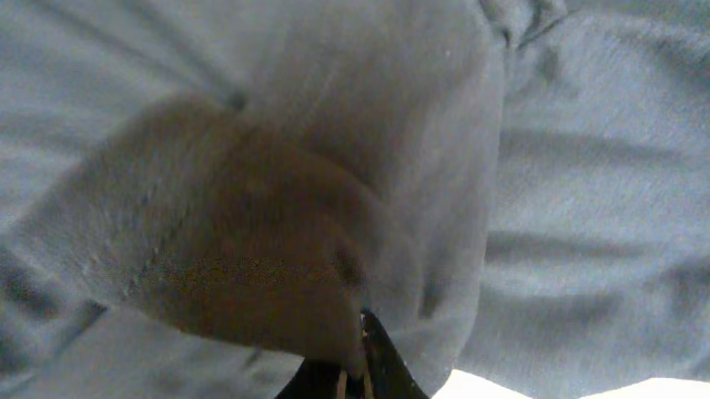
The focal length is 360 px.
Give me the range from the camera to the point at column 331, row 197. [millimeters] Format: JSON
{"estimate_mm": 133}
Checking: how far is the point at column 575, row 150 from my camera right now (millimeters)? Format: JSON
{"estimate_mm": 144}
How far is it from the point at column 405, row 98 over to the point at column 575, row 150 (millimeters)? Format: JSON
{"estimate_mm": 73}
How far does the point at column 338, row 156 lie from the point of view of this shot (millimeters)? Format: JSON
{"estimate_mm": 133}
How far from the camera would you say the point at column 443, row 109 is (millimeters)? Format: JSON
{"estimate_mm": 132}
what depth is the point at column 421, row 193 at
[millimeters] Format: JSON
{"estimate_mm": 138}
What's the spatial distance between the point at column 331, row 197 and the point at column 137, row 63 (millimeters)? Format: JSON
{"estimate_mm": 85}
